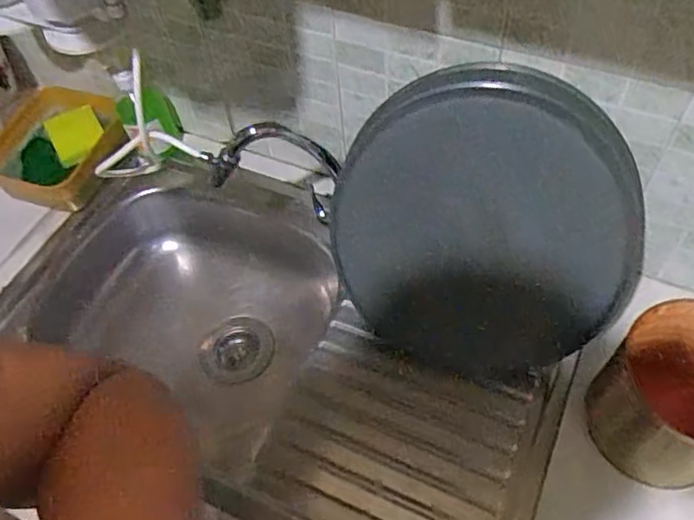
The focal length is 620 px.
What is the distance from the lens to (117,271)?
1057mm

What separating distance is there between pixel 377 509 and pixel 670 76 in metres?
0.545

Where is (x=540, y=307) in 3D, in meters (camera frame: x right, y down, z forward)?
(0.235, 0.058, 0.748)

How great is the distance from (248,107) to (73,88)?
0.327 metres

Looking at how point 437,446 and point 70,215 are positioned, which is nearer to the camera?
point 437,446

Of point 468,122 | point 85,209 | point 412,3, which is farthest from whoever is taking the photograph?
point 85,209

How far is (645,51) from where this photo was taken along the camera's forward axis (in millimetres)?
571

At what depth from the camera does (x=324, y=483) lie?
2.351 feet

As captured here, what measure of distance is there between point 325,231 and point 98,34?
39.4 centimetres

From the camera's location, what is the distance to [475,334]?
2.551ft

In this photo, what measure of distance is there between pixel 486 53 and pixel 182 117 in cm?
56.3

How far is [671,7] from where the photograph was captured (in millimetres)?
516

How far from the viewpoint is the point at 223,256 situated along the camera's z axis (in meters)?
1.037

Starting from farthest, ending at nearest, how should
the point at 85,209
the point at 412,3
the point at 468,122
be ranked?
the point at 85,209, the point at 468,122, the point at 412,3

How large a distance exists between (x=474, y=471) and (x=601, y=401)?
0.572 ft

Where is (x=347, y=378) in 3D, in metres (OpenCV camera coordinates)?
(0.000, 0.149, 0.780)

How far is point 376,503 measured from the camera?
70.1 cm

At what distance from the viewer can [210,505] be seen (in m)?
0.709

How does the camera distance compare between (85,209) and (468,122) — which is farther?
(85,209)

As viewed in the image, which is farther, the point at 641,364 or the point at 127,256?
the point at 127,256

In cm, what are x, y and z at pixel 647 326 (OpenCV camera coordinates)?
(33.6, 7.5, 68.6)

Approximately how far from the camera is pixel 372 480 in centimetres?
71.4

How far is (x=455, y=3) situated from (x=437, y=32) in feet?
0.176
